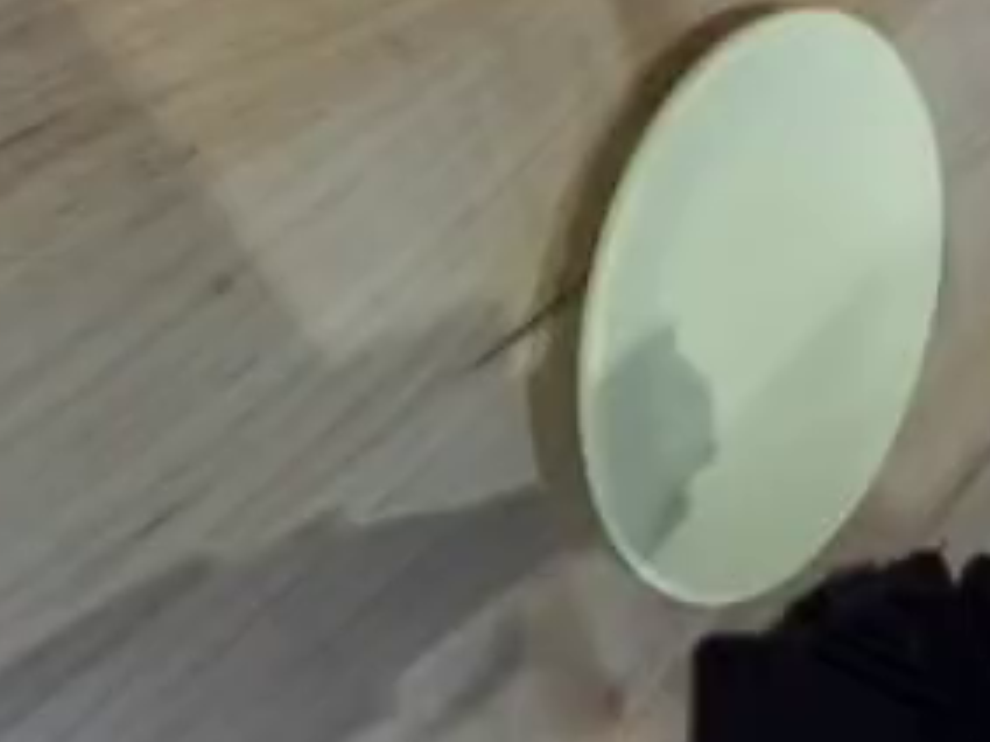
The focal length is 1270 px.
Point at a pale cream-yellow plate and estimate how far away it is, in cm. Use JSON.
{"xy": [767, 253], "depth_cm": 24.7}
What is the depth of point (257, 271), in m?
0.165
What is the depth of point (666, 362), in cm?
23.5
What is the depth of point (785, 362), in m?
0.263
